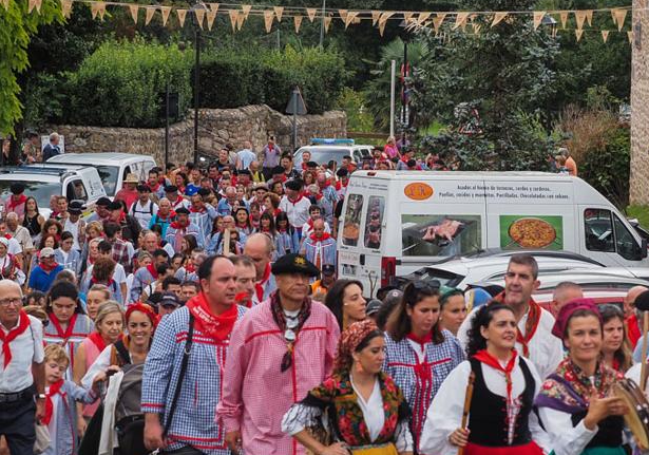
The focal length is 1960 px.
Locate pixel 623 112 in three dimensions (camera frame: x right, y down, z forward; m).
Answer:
(8.19, -3.16, 53.75)

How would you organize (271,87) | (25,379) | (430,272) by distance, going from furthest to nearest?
(271,87), (430,272), (25,379)

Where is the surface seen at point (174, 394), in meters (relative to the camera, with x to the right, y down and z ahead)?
(-0.81, 0.90, 10.55)

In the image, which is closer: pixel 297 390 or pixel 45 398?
pixel 297 390

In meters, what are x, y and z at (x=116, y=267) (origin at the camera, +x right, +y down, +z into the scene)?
(-2.26, 0.44, 21.44)

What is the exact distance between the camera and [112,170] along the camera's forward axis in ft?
122

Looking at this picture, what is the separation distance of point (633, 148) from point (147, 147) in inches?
755

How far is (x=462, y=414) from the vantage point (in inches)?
349

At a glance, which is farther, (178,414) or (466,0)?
(466,0)

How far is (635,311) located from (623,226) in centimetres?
1087

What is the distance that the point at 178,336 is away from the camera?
1062cm

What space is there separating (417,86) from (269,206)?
30.6 meters

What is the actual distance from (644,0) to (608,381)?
120 feet

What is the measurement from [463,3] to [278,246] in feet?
54.8

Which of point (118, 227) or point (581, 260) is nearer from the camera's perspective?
point (581, 260)

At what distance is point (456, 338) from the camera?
34.2 ft

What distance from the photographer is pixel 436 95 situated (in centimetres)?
4292

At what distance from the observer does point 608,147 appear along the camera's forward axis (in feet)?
152

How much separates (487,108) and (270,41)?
112 feet

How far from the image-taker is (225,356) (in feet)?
34.9

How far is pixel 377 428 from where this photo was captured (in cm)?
911

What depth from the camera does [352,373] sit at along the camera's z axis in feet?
30.1

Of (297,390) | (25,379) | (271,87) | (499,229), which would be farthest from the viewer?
(271,87)
